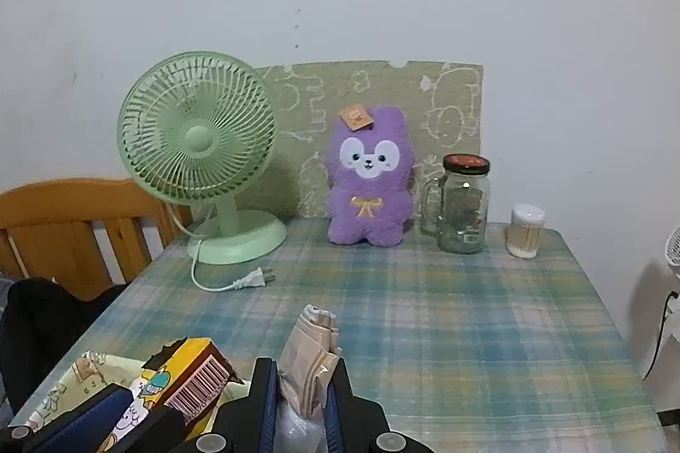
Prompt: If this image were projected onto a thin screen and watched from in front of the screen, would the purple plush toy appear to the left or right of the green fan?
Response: right

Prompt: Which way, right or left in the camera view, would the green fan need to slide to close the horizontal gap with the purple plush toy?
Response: right

